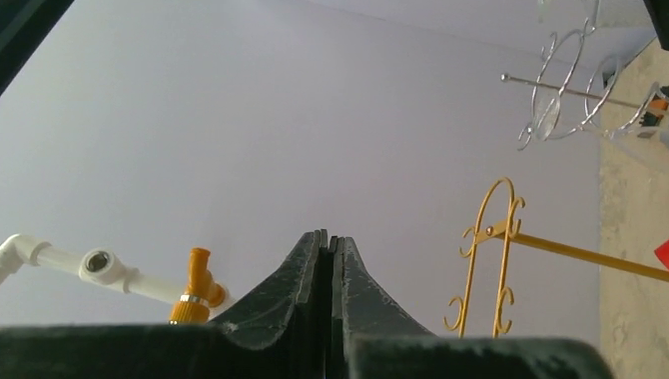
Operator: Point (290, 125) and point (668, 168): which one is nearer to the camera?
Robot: point (668, 168)
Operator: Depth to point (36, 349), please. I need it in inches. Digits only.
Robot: 1.3
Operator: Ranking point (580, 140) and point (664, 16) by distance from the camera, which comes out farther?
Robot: point (580, 140)
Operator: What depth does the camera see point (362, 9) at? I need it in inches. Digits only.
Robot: 38.3
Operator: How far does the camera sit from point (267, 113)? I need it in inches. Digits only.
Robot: 34.8
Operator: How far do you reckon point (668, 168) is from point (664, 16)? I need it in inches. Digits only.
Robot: 17.7
